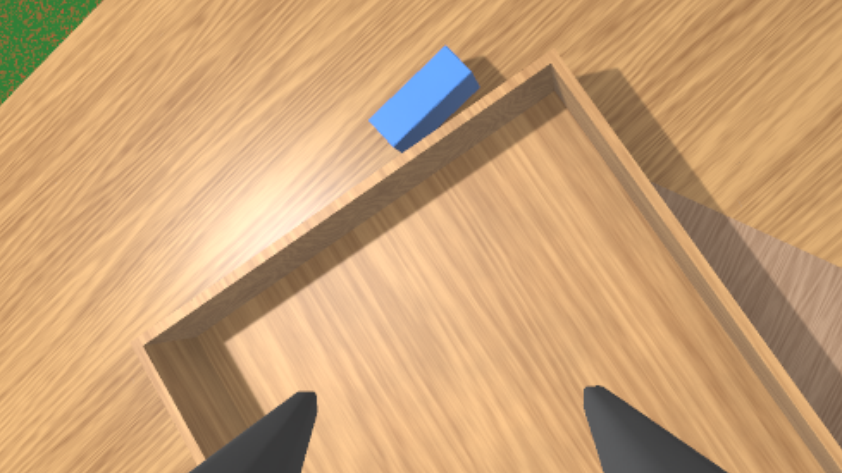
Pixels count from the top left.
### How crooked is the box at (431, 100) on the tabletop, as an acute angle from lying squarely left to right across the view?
42 degrees

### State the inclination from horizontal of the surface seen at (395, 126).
1 degree

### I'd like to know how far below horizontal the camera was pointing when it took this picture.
77 degrees

